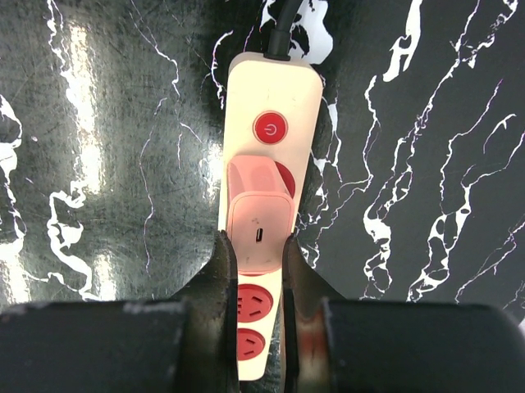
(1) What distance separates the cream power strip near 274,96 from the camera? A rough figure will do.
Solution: 0.15 meters
